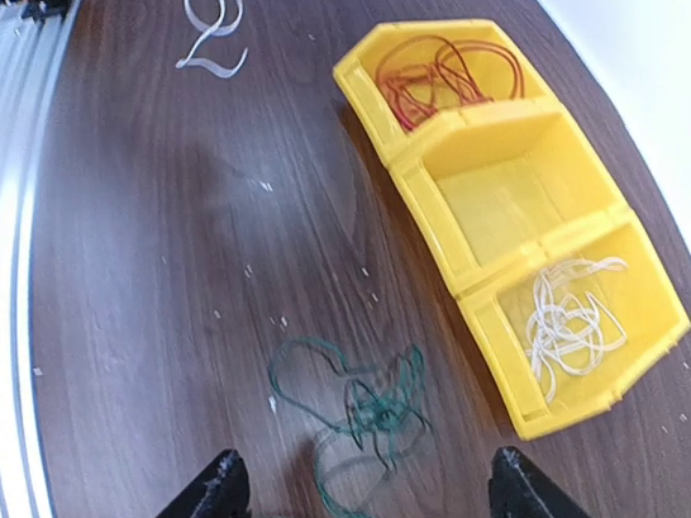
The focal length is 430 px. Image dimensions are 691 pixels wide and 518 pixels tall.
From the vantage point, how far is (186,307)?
30.4 cm

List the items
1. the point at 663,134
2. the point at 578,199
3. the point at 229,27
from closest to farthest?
the point at 578,199 < the point at 229,27 < the point at 663,134

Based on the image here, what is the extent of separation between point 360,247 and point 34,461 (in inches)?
12.19

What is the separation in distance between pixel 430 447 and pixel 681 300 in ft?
1.157

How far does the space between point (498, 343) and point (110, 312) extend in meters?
0.288

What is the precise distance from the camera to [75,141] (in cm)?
33.9

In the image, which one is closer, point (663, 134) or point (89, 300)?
point (89, 300)

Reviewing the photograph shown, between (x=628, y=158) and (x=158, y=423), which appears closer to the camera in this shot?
(x=158, y=423)

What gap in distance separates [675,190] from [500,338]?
15.79 inches

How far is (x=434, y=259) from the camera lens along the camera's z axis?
1.163ft

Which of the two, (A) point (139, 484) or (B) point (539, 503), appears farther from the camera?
(A) point (139, 484)

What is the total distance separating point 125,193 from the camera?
1.080ft

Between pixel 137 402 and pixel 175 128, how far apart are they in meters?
0.238

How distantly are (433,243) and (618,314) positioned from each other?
0.208 m

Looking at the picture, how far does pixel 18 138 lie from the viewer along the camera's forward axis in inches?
12.89

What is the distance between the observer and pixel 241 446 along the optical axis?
273 millimetres

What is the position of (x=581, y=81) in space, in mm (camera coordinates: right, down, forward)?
(332, -249, 507)

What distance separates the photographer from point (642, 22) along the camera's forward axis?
0.437 meters

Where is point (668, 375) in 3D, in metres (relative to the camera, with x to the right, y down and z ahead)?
(0.337, 0.126, 0.351)

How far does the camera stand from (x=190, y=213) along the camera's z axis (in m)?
0.333

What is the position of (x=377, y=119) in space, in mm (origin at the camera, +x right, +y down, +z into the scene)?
(27, -119, 353)

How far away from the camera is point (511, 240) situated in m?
0.373

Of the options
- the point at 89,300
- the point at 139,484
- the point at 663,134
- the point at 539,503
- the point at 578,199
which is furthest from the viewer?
the point at 663,134
